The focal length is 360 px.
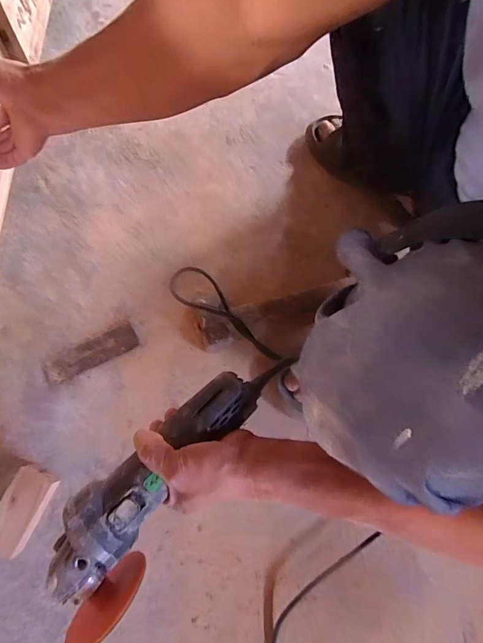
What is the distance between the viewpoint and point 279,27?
257 mm

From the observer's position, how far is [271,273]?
0.62 metres

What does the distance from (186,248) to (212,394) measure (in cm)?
32.7

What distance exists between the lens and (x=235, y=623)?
1.642ft

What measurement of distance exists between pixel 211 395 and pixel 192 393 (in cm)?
18.5

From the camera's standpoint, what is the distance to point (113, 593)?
345mm

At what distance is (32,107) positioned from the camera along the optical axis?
0.35 m

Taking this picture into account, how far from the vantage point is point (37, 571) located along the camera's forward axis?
0.47 meters

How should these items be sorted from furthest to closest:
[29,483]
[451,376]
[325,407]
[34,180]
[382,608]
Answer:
[34,180], [382,608], [29,483], [325,407], [451,376]

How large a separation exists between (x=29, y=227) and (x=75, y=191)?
104mm

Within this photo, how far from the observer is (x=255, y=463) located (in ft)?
1.08

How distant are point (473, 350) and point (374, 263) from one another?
7.4 cm

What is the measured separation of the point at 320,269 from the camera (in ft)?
2.04

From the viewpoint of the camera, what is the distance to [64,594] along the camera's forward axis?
1.021 ft

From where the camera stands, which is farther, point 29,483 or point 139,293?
point 139,293

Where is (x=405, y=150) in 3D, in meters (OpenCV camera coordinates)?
(0.196, -0.213, 0.472)

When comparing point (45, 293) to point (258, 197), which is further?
point (258, 197)

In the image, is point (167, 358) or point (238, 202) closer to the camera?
point (167, 358)

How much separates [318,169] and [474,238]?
443 millimetres

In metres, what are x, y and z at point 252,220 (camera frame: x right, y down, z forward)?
(0.013, -0.182, 0.653)

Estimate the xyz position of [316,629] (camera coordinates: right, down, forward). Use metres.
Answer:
(0.098, 0.428, 0.521)

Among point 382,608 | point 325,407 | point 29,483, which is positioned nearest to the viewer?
point 325,407

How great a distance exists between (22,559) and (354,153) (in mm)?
768
